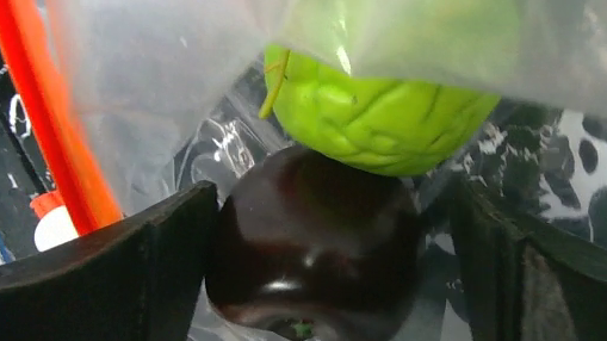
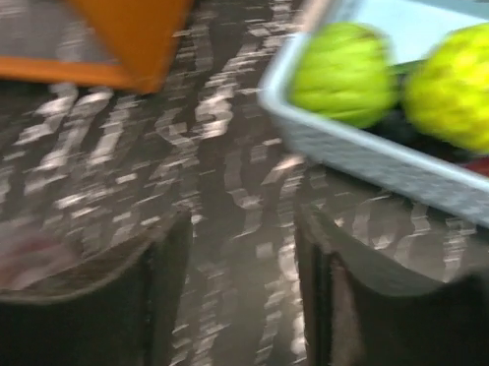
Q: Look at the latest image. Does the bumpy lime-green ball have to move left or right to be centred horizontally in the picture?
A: left
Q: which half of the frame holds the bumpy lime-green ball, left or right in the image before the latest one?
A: right
